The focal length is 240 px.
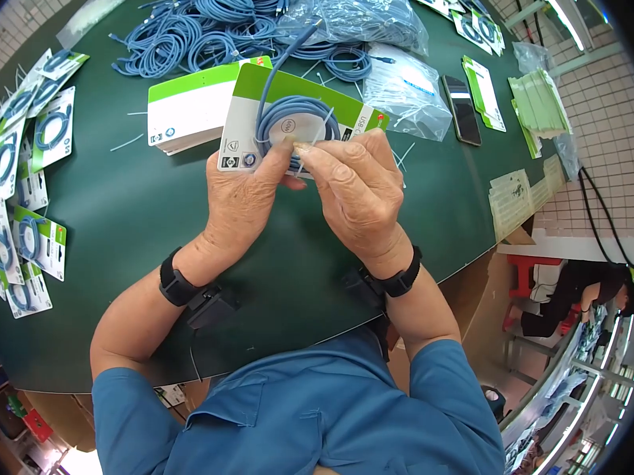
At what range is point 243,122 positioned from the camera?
0.613ft

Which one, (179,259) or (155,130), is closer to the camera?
(179,259)

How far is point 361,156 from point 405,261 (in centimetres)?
14.7

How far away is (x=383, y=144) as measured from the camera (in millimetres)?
190

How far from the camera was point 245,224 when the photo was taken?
0.213 meters

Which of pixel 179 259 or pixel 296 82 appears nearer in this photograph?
pixel 296 82

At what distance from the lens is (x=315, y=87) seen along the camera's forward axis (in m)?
0.198

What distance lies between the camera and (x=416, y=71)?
0.337 metres

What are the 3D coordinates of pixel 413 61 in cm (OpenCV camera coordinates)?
(19.9, -34.4, 36.0)

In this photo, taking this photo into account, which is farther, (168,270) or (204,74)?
(204,74)

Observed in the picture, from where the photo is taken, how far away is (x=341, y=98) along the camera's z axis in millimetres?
215

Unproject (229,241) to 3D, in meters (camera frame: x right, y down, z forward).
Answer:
(-0.080, 0.004, 0.215)

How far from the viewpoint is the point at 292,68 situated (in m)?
0.333

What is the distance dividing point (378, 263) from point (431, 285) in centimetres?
10.3

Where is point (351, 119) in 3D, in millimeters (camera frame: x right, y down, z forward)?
(38, -126, 238)

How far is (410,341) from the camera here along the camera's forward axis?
1.132 ft

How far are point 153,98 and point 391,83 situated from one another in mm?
382

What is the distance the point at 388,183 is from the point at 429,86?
0.953 feet

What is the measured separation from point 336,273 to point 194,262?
0.640 feet

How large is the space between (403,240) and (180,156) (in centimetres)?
32.4

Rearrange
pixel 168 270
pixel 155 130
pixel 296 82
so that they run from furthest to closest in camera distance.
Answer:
pixel 155 130 → pixel 168 270 → pixel 296 82

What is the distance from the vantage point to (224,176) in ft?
0.658

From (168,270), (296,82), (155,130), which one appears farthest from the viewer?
(155,130)
